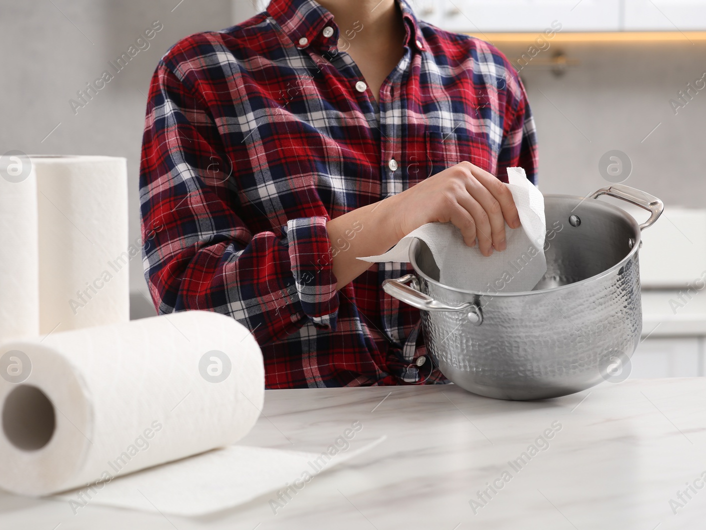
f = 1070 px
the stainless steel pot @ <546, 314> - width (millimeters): 250
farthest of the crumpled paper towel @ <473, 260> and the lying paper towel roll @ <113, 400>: crumpled paper towel
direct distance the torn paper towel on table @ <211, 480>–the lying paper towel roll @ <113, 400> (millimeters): 108
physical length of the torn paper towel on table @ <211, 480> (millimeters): 260
